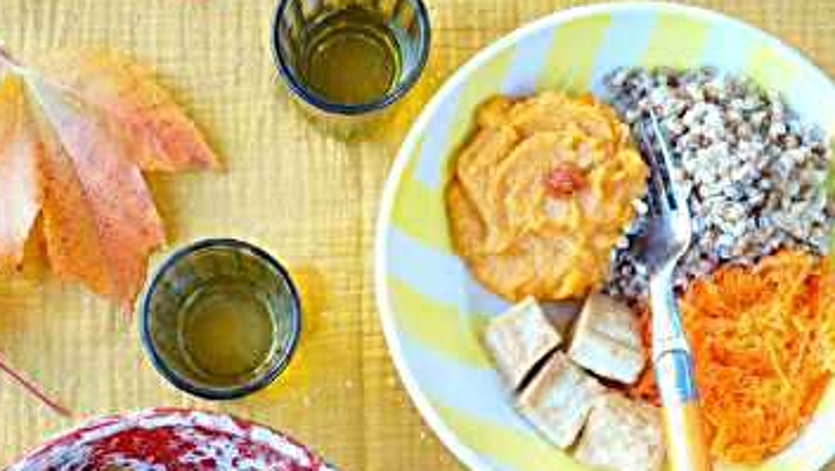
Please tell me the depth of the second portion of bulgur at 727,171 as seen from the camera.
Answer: 937 mm
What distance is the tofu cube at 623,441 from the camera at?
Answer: 940 mm
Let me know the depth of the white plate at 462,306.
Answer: 958 mm
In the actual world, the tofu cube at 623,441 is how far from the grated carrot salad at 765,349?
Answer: 72 mm
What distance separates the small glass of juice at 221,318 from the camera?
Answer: 978 mm
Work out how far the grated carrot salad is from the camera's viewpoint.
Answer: 938 mm
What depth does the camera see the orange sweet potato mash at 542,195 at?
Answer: 940 mm
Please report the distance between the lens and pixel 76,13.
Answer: 978 mm
